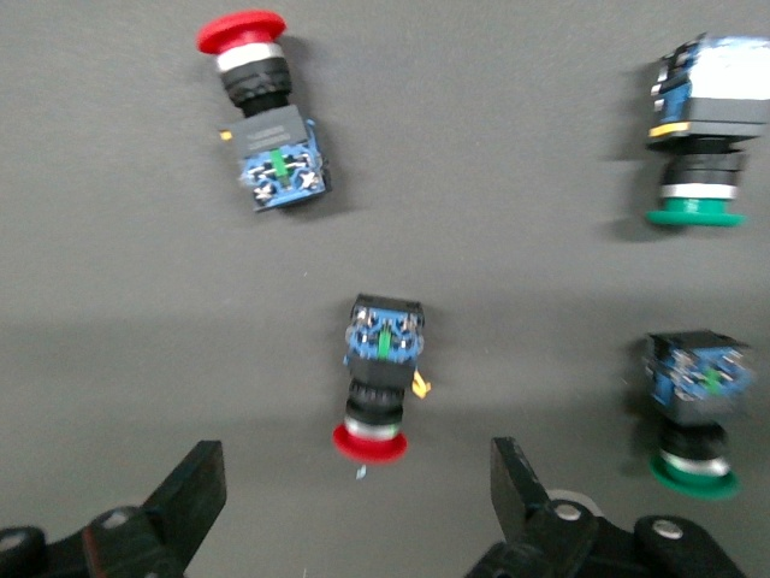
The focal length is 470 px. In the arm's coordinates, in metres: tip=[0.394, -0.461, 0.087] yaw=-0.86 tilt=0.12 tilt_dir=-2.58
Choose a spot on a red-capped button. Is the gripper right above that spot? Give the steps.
Red-capped button: pixel (379, 384)
Spot straight below the gripper: (369, 400)
Gap right in the image ≈ 0.005 m
Gap up in the image ≈ 0.007 m
Image right, in the arm's axes = (cos(yaw), sin(yaw)) = (cos(-0.86), sin(-0.86)) = (0.652, -0.758)
Image up, in the arm's axes = (-sin(yaw), cos(yaw)) = (0.758, 0.652)
Move = gap right * image right + gap up * image up = 0.005 * (0.652, -0.758) + 0.007 * (0.758, 0.652) = (0.009, 0.001) m
Target = tip + move = (0.394, -0.461) + (0.009, 0.001) = (0.403, -0.460) m
Length of the move = sqrt(0.009^2 + 0.001^2) = 0.009 m
Lined up (within 0.02 m)? 0.009 < 0.02, so yes
